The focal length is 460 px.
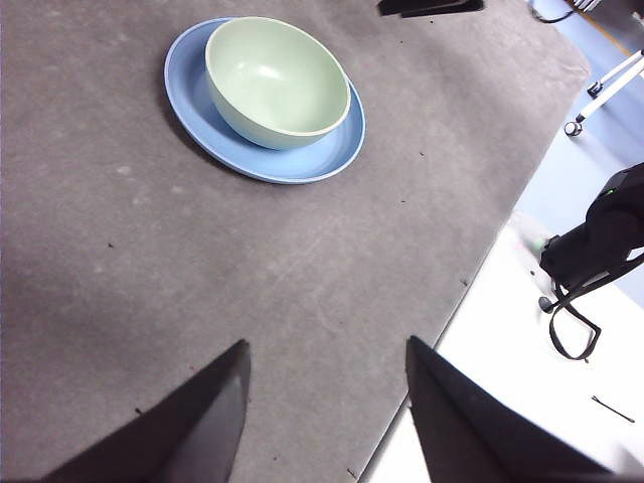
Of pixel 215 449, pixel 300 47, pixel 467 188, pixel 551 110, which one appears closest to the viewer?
pixel 215 449

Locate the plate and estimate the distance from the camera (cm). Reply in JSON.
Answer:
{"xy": [332, 151], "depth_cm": 46.9}

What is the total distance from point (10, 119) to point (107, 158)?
2.95 inches

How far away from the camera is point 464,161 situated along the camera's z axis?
559mm

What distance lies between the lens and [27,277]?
31.1 cm

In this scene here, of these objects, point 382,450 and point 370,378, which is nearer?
point 382,450

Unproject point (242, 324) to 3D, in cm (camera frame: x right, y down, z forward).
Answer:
(-6.9, 6.5, 35.8)

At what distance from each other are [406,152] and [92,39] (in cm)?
33.4

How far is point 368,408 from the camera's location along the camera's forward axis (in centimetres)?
37.0

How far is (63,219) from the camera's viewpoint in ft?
1.11

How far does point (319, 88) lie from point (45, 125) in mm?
250

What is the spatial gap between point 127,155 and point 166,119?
0.06 m

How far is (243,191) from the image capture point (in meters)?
0.41

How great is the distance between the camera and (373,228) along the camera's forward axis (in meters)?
0.46

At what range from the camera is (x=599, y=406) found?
468 mm

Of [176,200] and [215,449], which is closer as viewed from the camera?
[215,449]

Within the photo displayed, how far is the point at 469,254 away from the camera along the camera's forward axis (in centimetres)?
49.2

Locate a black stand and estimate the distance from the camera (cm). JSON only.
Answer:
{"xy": [594, 243], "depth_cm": 48.8}

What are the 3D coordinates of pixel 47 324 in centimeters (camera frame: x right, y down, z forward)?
(-18.6, 5.5, 30.4)

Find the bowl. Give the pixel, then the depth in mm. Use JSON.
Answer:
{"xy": [277, 79], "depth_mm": 490}
